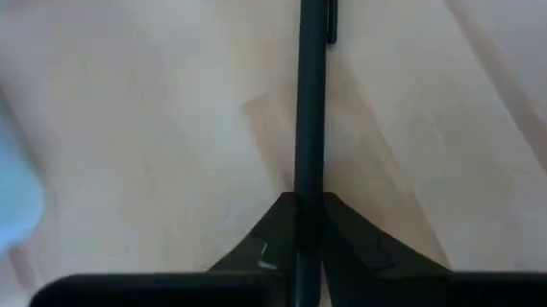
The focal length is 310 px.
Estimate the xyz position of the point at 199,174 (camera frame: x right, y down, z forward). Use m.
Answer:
(-0.026, 0.007, 0.109)

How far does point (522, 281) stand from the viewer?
35 mm

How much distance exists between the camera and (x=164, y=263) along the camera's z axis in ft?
0.349

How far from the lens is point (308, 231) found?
0.330 ft

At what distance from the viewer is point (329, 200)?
9.7cm

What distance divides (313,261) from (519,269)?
7.0 cm

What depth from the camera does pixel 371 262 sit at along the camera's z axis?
0.199 feet

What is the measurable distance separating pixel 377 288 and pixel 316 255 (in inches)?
1.80

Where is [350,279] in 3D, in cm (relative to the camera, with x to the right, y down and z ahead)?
(1.7, 2.8, 6.8)

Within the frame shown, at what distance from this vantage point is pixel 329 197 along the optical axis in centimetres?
9.9

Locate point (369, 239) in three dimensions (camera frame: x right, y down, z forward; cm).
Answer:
(2.2, 2.0, 7.0)

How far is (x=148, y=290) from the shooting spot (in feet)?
0.115

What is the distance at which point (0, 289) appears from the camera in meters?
0.107

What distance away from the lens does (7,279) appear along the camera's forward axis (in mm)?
107

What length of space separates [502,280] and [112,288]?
0.044 meters
